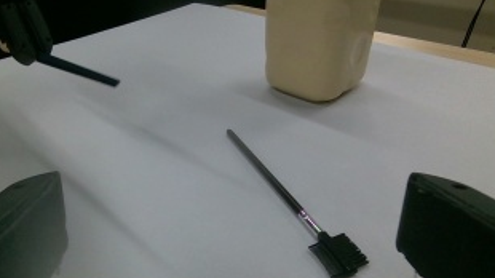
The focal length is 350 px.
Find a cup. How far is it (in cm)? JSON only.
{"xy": [323, 2], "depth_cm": 27.9}
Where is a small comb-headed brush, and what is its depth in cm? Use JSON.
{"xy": [342, 258], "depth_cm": 19.5}
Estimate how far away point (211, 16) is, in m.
0.615
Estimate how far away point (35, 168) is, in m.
0.297
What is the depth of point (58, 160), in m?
0.303
